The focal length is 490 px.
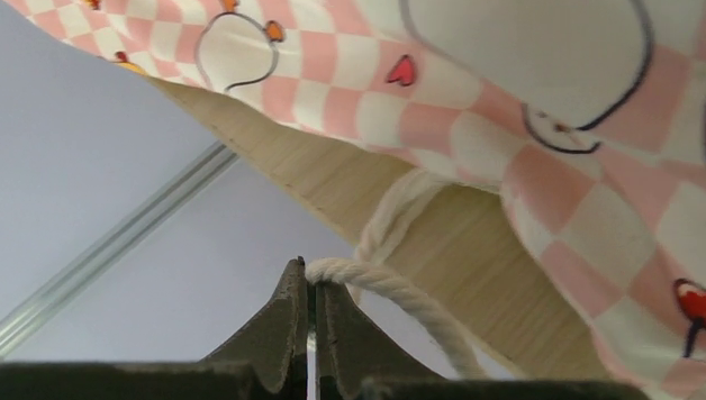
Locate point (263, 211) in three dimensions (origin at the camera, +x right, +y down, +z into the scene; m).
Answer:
(-0.129, 0.017, 0.692)

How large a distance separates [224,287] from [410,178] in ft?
1.71

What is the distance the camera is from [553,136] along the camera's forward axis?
10.6cm

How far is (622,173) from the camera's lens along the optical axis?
0.294 ft

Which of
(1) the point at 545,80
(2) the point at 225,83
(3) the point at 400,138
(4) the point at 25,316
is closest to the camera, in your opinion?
(1) the point at 545,80

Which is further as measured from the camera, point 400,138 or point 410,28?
point 400,138

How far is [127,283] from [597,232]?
0.69 meters

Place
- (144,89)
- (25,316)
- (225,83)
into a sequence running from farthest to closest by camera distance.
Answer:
(25,316), (144,89), (225,83)

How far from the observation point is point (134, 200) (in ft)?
2.23

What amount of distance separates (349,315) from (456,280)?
0.243 feet

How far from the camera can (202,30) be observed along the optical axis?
18.2cm

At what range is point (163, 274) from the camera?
2.181 feet

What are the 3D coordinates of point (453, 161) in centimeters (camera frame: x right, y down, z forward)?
(2.3, -0.9, 11.7)

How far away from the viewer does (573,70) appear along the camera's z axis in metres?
0.08

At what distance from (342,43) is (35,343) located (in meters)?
0.70

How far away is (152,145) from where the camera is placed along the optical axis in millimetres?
642

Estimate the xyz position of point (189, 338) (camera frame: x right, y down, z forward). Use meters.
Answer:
(-0.215, 0.182, 0.620)

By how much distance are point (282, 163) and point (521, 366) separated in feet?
0.41

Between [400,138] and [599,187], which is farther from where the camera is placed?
[400,138]

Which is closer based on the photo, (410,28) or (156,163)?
(410,28)

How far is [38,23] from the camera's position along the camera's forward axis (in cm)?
25.7

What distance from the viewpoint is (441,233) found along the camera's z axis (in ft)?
0.57
